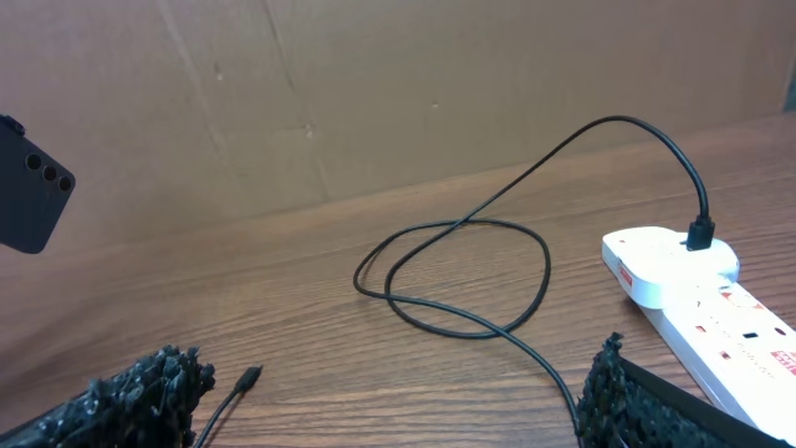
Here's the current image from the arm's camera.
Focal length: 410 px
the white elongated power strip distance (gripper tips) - 26.3 cm.
